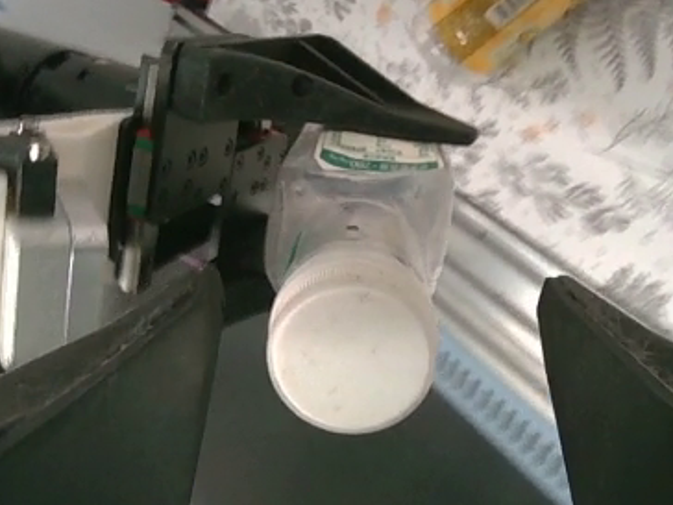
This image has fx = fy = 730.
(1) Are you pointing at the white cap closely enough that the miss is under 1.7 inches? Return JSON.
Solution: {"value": true}
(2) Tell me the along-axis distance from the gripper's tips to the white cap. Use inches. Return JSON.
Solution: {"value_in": 0.3}
